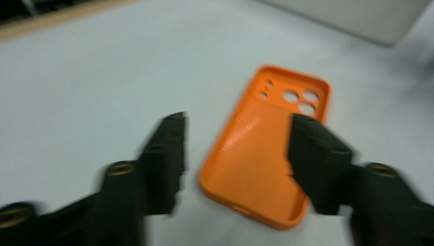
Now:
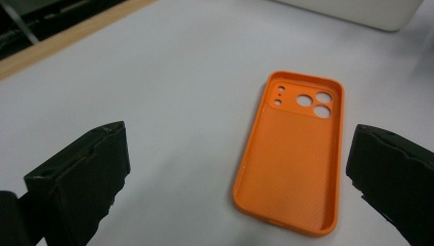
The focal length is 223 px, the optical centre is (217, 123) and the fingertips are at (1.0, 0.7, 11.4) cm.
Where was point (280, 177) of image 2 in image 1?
[253, 165]
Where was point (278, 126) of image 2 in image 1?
[260, 117]
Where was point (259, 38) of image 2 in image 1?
[255, 36]
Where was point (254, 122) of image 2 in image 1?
[234, 109]
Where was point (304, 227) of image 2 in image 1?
[270, 215]
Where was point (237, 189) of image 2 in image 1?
[206, 171]
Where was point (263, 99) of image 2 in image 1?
[248, 90]
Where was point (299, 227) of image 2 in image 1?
[264, 215]
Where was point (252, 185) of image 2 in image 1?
[222, 169]
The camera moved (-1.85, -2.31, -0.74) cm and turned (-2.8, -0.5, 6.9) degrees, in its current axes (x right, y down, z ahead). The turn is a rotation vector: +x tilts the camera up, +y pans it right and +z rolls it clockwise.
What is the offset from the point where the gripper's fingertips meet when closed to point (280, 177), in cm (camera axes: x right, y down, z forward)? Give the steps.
In image 1: (253, 165)
Lens distortion: small
Without the rotation = (253, 165) rotated by (2.8, 0.5, -6.9) degrees = (259, 149)
Shift in y = 149 - 177 = -28 px
Pixels from centre = 149 - 123 = 26 px
Depth = (focal length * move down - pixels from centre * move ahead) / shift = (223 * (-2.31) - 26 * (-0.74)) / (-28) = (-515.13 - (-19.24)) / (-28) = -495.89 / (-28) = 17.7 cm
Right of the camera = (x - centre x) * depth / focal length = (280 - 217) * 17.7 / 223 = 5.0 cm
Down from the camera = (y - centre y) * depth / focal length = (177 - 123) * 17.7 / 223 = 4.3 cm
From the fingertips = (right, down, depth) - fingertips = (5.0, 4.3, 17.7) - (1.0, 0.7, 11.4) = (4.0, 3.6, 6.3) cm
Between the fingers? no
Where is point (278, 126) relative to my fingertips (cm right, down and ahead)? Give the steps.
In image 1: (260, 117)
Lens distortion: small
Without the rotation = (260, 117) rotated by (2.8, 0.5, -6.9) degrees = (260, 101)
Shift in y = 101 - 126 = -25 px
Pixels from centre = 101 - 123 = -22 px
Depth = (focal length * move down - pixels from centre * move ahead) / shift = (223 * (-2.31) - (-22) * (-0.74)) / (-25) = (-515.13 - 16.28) / (-25) = -531.41 / (-25) = 21.3 cm
Right of the camera = (x - centre x) * depth / focal length = (278 - 217) * 21.3 / 223 = 5.8 cm
Down from the camera = (y - centre y) * depth / focal length = (126 - 123) * 21.3 / 223 = 0.3 cm
From the fingertips = (right, down, depth) - fingertips = (5.8, 0.3, 21.3) - (1.0, 0.7, 11.4) = (4.8, -0.4, 9.9) cm
Between the fingers? no
